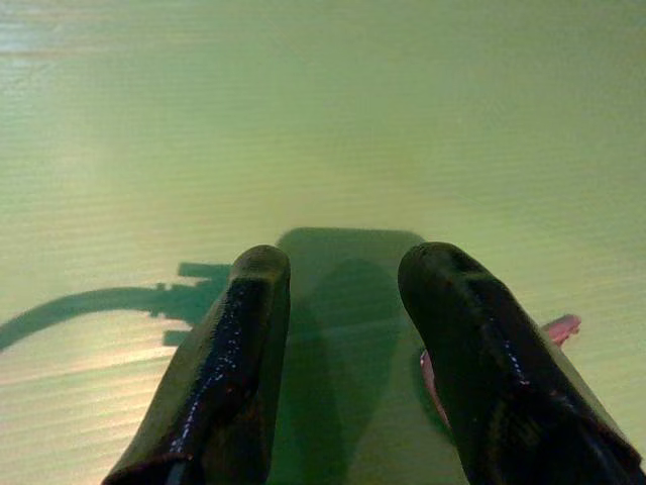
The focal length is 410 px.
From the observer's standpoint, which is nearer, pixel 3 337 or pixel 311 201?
pixel 3 337

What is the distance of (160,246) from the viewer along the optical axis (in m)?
0.113

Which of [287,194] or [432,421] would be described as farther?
[287,194]

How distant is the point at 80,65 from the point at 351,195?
96 millimetres

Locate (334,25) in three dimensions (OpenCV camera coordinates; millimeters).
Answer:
(4, -80, 152)

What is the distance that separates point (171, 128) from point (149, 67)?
0.076ft

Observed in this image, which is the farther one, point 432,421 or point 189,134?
point 189,134

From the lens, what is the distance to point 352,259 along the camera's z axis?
121 millimetres

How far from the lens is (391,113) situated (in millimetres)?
141

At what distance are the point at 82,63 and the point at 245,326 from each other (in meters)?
0.114

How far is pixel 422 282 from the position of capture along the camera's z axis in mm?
92

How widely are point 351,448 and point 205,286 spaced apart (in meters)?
0.056

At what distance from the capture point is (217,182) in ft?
0.410

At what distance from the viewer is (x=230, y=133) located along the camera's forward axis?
131 mm

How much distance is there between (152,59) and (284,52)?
0.044m

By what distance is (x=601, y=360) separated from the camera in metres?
0.123

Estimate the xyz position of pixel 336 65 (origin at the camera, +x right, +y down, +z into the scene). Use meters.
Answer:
(0.004, -0.062, 0.144)

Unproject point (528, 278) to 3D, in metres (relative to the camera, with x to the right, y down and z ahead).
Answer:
(0.065, 0.012, 0.130)

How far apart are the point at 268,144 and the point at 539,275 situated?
0.097 metres

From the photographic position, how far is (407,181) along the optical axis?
5.30 inches

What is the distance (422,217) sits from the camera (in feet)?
0.429
